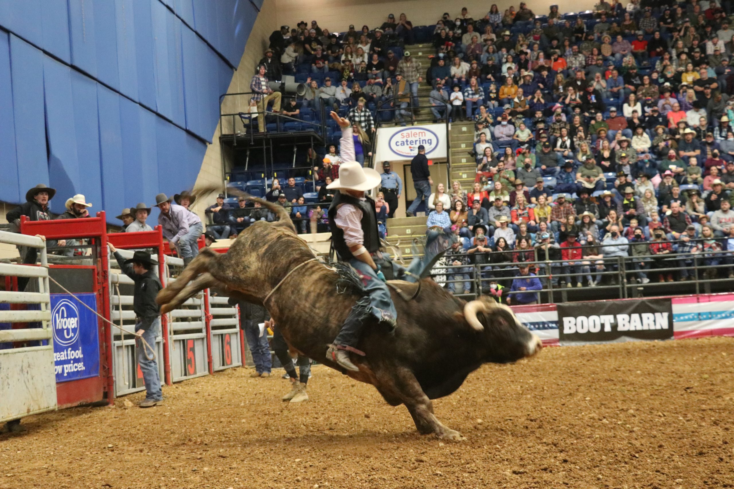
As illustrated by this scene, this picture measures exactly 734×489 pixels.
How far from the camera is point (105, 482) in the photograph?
4.57 meters

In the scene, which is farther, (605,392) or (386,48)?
(386,48)

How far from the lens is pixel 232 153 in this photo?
23.6 m

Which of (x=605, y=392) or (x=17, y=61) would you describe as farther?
(x=17, y=61)

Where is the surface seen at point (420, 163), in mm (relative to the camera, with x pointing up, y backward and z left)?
(2110, -19172, -1391)

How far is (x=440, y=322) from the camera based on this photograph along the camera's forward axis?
5.85 meters

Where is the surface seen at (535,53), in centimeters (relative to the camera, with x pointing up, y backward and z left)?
(602, -2319, -531)

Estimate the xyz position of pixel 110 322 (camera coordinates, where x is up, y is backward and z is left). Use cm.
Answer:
(-89, -838, 291)

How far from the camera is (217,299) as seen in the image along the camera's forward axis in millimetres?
13227

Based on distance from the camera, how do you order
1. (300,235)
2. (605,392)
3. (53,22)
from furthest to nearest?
(300,235) → (53,22) → (605,392)

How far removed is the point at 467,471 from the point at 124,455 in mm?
2663

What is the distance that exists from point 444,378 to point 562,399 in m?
1.96

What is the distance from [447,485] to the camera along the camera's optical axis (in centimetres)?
413

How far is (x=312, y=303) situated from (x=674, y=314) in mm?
10793

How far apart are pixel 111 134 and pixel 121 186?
107 centimetres

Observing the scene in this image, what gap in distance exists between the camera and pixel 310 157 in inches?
867

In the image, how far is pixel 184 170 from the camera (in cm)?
1920

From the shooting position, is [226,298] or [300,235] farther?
[300,235]

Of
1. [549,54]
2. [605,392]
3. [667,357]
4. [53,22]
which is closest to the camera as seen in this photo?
[605,392]

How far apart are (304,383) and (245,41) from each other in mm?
18586

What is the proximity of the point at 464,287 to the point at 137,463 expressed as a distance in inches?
425

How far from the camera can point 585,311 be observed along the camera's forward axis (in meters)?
14.6

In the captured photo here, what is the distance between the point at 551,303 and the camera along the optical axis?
14812 millimetres
